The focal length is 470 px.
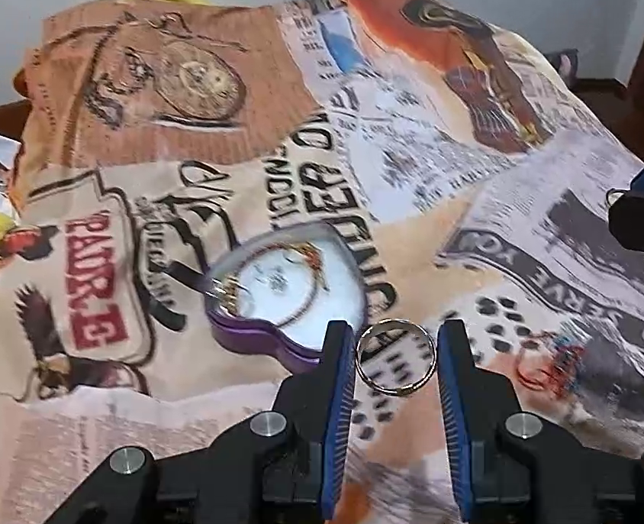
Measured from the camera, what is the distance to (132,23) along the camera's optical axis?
1.660ft

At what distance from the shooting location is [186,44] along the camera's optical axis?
564mm

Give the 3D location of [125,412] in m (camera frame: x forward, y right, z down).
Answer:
(0.236, -0.111, 0.084)

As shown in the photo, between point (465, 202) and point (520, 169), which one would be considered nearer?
point (465, 202)

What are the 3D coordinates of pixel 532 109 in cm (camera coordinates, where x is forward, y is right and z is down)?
(52.9, 26.5, -19.3)

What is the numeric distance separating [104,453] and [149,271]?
0.425 feet

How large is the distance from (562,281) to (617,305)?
0.131 ft

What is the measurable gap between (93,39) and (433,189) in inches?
17.55

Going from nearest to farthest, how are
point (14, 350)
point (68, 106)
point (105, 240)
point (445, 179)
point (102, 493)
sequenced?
point (102, 493) < point (14, 350) < point (105, 240) < point (445, 179) < point (68, 106)

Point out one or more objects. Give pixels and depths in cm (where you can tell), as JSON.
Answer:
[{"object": "thin silver-coloured metal ring", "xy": [397, 367]}, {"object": "gold chain", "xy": [313, 260]}, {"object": "newspaper-print patchwork bedspread", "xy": [549, 215], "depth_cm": 31.8}]

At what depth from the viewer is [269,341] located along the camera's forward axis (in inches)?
10.47

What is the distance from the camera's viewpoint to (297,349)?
0.823ft

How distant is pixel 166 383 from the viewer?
26.5cm

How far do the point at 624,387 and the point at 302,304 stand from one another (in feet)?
0.613

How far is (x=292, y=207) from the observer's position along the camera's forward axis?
356 mm

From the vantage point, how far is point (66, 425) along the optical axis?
226 mm

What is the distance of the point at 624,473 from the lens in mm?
63

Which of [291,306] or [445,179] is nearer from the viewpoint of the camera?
[291,306]
